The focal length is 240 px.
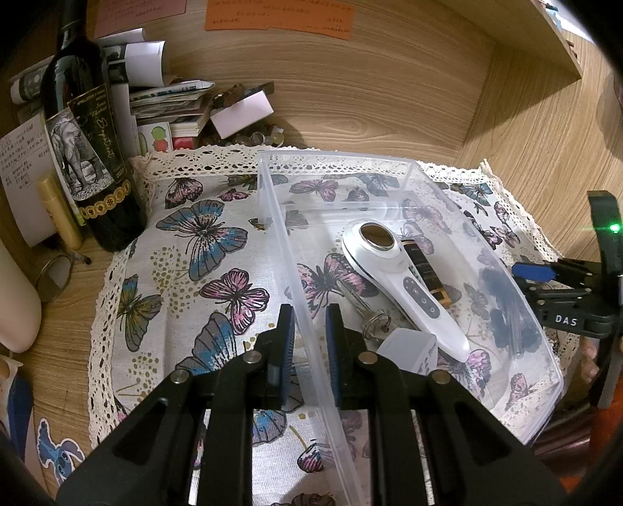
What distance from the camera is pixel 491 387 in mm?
139

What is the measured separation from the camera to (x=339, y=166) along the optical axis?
0.209m

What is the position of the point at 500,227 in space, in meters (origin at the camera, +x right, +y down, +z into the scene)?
(0.329, -0.043, 0.318)

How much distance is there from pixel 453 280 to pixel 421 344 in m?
0.129

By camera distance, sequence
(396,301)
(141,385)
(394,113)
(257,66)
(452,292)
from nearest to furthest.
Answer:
(141,385), (396,301), (452,292), (257,66), (394,113)

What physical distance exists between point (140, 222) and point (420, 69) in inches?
18.75

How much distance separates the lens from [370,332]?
0.167 metres

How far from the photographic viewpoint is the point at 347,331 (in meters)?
0.095

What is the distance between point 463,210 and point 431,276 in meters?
0.201

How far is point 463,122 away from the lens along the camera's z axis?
0.381 meters

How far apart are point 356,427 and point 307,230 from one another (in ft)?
0.586

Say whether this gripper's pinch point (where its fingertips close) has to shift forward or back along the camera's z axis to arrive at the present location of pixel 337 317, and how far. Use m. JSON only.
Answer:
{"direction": "back", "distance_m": 0.025}

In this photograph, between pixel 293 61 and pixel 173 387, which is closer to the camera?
pixel 173 387

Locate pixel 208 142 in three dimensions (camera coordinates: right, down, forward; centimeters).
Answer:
(-12.0, -12.8, 24.0)

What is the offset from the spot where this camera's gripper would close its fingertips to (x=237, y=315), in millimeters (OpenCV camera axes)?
(-54, 12, 33)

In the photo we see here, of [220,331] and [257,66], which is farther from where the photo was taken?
[257,66]

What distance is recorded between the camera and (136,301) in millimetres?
155

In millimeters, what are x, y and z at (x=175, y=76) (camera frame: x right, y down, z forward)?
(-183, -235, 216)

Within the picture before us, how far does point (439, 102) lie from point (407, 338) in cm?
44.6

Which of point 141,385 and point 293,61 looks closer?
point 141,385

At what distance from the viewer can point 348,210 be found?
10.23 inches

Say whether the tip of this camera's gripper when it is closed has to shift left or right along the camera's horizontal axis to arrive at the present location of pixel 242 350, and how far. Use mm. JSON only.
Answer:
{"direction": "left", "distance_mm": 46}

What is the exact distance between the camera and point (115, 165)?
0.489 feet

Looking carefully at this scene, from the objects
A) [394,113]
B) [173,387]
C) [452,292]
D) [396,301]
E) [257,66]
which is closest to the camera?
[173,387]

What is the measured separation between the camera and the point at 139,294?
16.0 centimetres

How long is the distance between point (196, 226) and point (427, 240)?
0.246 m

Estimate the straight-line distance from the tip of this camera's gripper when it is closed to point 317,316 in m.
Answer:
0.047
